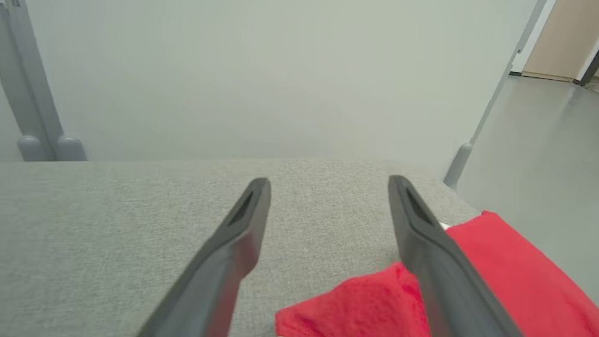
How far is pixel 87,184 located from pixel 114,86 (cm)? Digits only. 33.0
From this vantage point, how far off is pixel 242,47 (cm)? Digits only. 55.6
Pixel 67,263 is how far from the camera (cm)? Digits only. 21.9
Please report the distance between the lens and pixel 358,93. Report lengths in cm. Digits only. 66.0
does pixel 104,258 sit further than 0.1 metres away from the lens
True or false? True.
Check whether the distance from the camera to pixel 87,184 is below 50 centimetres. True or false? True.
